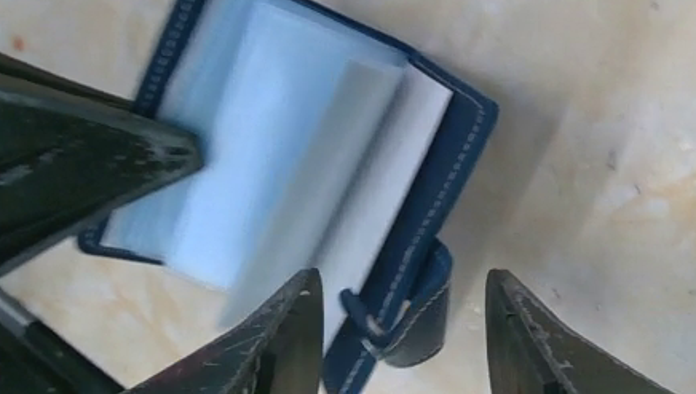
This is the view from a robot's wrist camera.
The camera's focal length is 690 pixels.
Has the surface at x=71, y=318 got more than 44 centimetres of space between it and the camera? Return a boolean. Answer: false
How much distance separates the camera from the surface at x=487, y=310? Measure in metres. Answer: 0.134 metres
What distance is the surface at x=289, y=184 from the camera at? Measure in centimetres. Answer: 20.9 centimetres
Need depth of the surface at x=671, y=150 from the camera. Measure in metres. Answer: 0.201 metres
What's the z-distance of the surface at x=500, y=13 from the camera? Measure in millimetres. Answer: 228 millimetres
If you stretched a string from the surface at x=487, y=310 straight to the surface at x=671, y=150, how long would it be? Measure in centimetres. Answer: 10.4 centimetres
